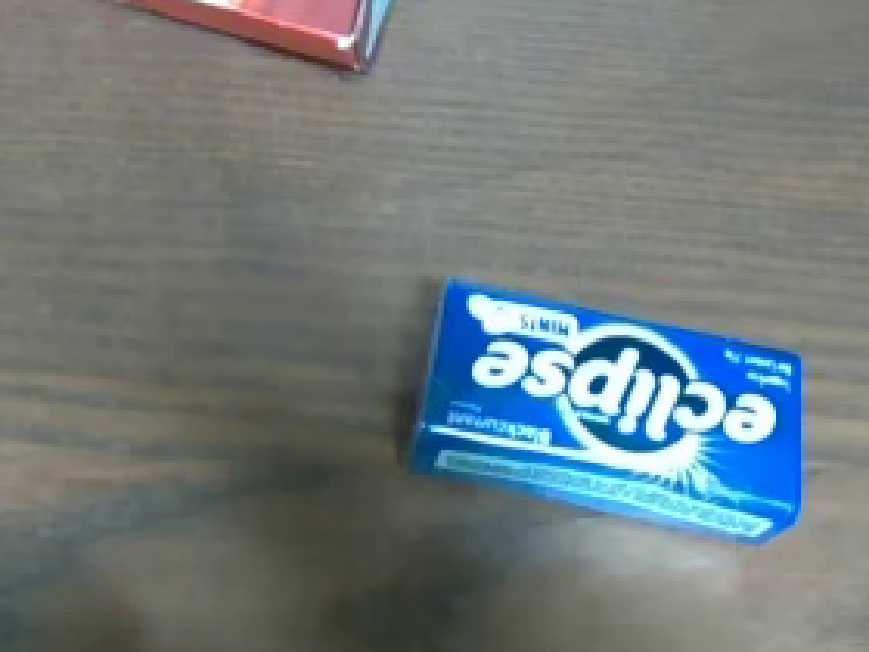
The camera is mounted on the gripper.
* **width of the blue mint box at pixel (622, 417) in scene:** 3.9cm
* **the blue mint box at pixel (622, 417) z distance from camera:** 19.8cm
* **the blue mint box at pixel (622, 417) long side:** 7.5cm
